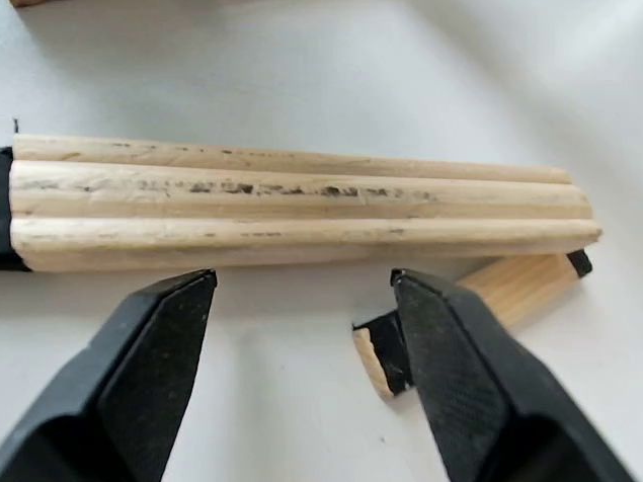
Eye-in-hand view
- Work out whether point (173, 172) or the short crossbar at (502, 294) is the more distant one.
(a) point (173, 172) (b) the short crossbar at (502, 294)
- (b)
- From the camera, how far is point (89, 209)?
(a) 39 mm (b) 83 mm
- (b)
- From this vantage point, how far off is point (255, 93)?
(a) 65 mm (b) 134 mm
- (b)
